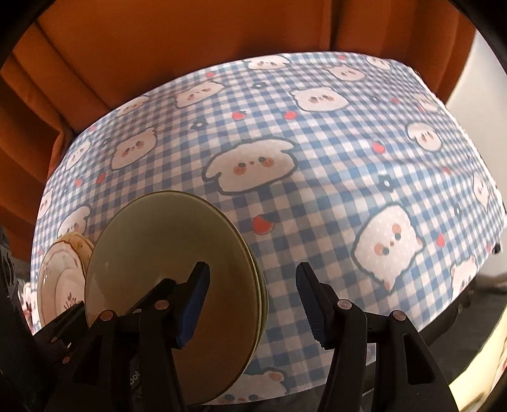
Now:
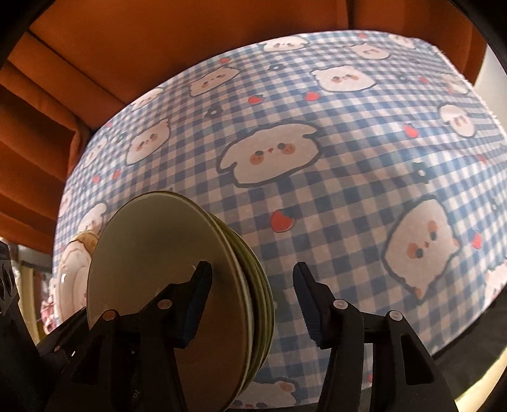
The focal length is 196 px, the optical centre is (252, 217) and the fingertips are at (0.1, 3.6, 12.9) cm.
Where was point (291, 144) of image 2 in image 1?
[270, 158]
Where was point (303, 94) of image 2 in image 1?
[282, 113]
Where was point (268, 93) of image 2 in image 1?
[251, 109]
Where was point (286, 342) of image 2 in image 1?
[272, 332]
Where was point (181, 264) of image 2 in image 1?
[177, 266]
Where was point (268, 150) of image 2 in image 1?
[250, 163]
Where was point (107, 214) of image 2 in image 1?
[91, 217]
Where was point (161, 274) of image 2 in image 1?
[156, 276]
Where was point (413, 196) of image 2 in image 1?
[378, 203]
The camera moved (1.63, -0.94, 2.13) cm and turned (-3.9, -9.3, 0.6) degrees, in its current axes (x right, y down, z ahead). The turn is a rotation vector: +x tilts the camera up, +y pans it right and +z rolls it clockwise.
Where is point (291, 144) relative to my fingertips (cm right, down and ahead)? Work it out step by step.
Match in image 1: (270, 158)
Lens distortion: too large to triangulate
Depth by eye ≈ 20.1 cm
Right of the camera ≈ 4.3 cm
Down from the camera ≈ -8.1 cm
Offset = (right, down, depth) − fingertips = (4.3, -8.1, 20.1) − (0.1, 3.6, 12.9) = (4.2, -11.7, 7.2) cm
Between the fingers? no
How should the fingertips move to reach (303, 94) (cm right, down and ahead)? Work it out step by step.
Match in image 1: (282, 113)
Lens distortion: too large to triangulate
Depth by eye ≈ 22.3 cm
Right of the camera ≈ 7.0 cm
Down from the camera ≈ -16.9 cm
Offset = (right, down, depth) − fingertips = (7.0, -16.9, 22.3) − (0.1, 3.6, 12.9) = (6.9, -20.5, 9.4) cm
Between the fingers? no
